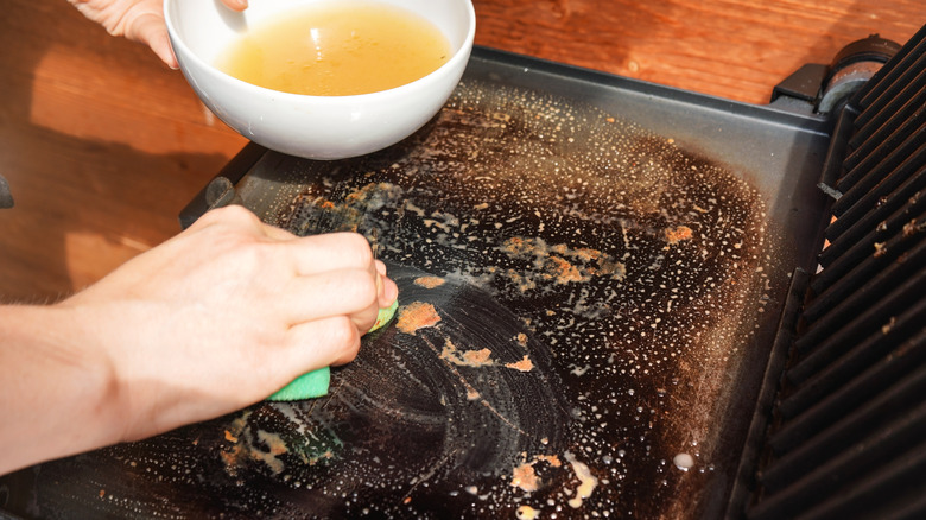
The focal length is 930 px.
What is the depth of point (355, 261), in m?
0.371
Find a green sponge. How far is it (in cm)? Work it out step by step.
Location: (323, 374)
Opposite edges: (268, 400), (398, 306)
Apparent size = sqrt((398 - 268)^2 + (400 - 306)^2) = 160 px
Real size: about 6.2 cm
Distance from the camera = focal length * real size / apparent size = 930 * 6.2 / 160 = 36.0 cm
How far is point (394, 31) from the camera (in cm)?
45.3
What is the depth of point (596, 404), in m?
0.367
